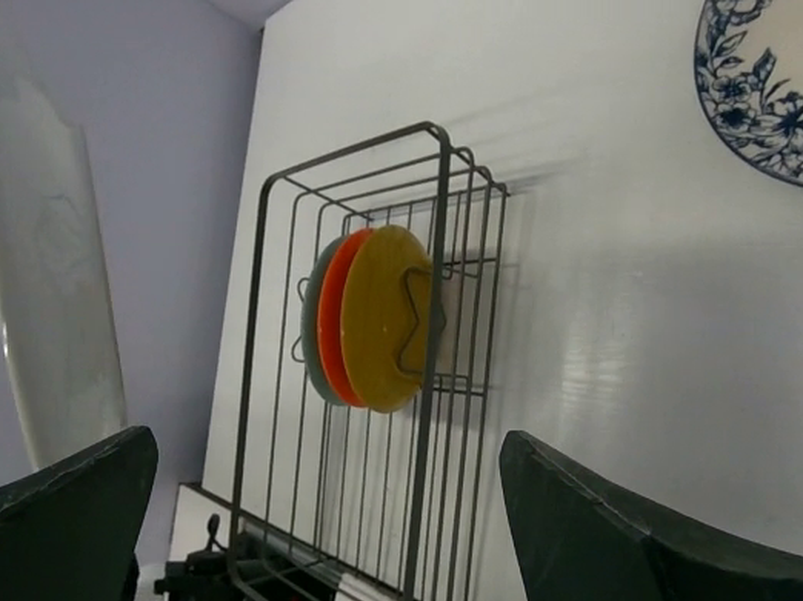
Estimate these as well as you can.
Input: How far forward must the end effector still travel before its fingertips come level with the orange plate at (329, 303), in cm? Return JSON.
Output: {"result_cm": 24.5}
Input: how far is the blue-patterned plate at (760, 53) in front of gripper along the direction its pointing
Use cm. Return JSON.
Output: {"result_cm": 27.7}
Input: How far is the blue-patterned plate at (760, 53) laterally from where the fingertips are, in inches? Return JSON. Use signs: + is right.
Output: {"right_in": 9.4}
